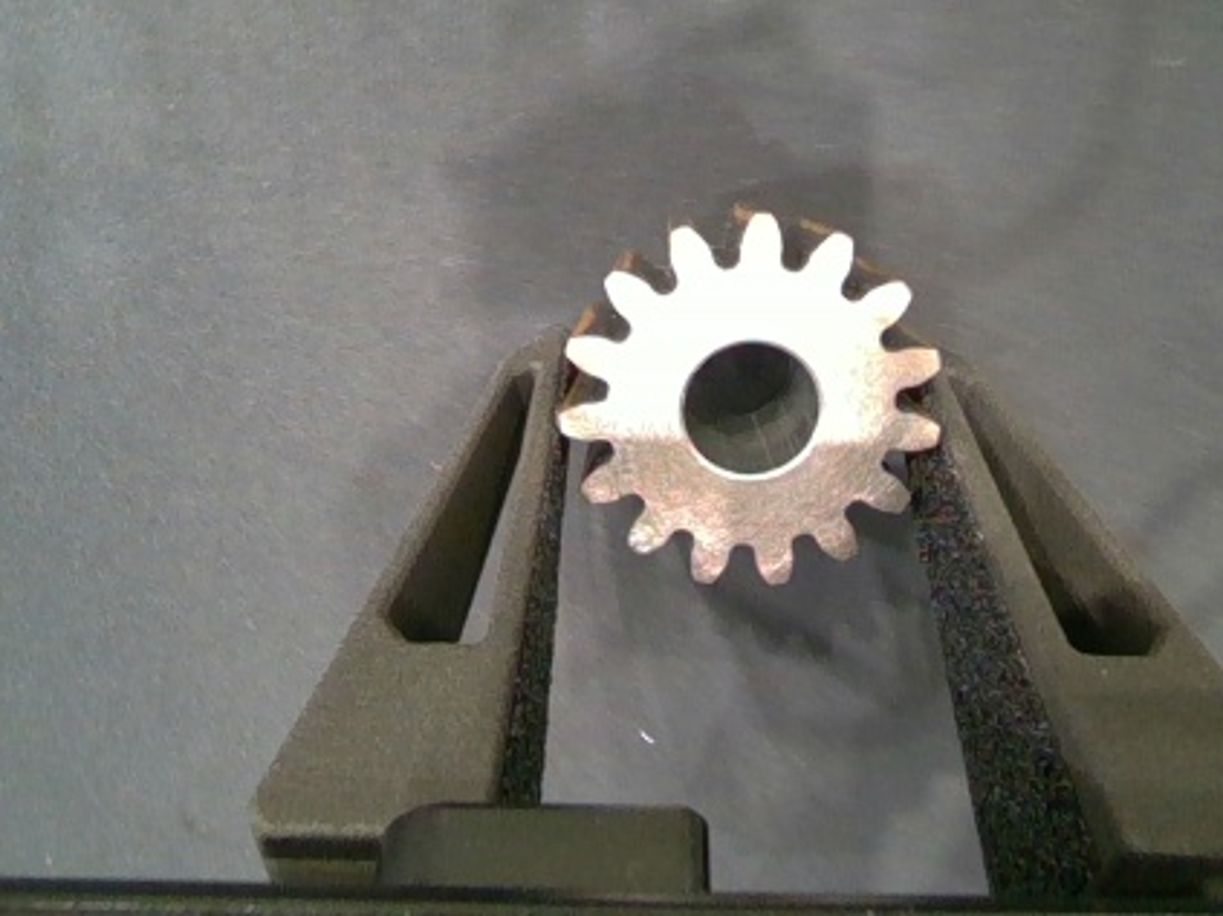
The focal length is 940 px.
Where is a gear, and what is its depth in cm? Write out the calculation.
Pixel: (727, 484)
Edge pixels: (571, 398), (894, 398)
Size in pixels = 894 - 571 = 323 px
Real size ~ 3.8 cm
Distance from the camera = focal length * real size / size in pixels = 940 * 3.8 / 323 = 11.1 cm
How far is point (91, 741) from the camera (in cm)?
15.8
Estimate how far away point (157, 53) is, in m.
0.13
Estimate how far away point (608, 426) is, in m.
0.11
